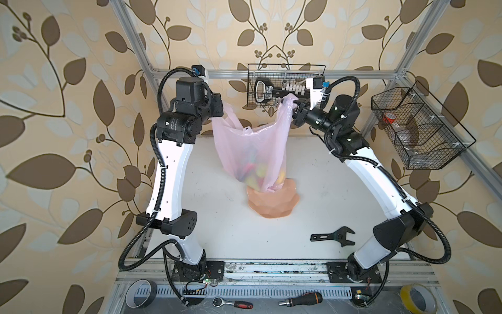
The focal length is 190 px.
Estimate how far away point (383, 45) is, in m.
0.846
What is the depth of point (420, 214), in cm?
41.4
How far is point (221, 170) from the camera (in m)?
0.847
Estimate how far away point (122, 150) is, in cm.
77.6
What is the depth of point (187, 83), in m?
0.428
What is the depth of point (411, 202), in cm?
43.3
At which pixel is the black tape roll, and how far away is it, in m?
(139, 293), 0.717 m
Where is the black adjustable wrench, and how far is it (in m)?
(340, 234), 0.834 m
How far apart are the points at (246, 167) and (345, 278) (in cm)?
57.2
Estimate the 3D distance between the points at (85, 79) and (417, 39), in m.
1.243
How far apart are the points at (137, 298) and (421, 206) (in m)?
0.944
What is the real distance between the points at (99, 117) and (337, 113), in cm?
76.9
